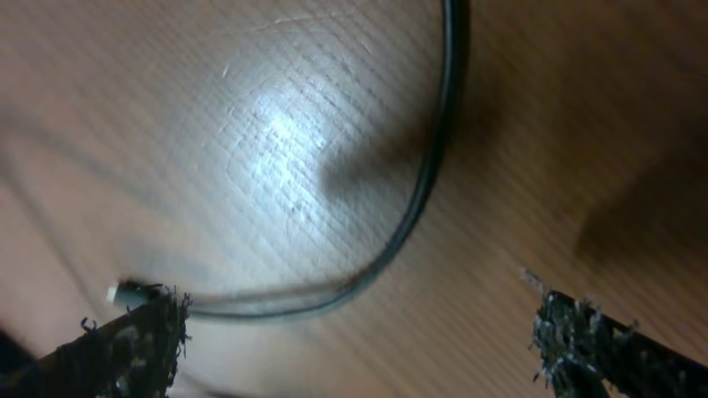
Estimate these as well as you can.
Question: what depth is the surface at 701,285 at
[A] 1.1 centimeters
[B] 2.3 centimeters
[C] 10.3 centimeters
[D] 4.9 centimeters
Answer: [C]

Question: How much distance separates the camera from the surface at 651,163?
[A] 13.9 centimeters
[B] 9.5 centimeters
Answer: [B]

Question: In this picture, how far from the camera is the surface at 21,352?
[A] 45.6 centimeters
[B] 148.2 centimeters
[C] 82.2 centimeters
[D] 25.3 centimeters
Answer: [D]

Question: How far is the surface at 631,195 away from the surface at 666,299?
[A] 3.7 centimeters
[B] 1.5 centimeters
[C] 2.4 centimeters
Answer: [A]

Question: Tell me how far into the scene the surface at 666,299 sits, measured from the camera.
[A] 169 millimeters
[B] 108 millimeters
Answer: [B]

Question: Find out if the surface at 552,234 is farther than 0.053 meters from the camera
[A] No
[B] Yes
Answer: [B]

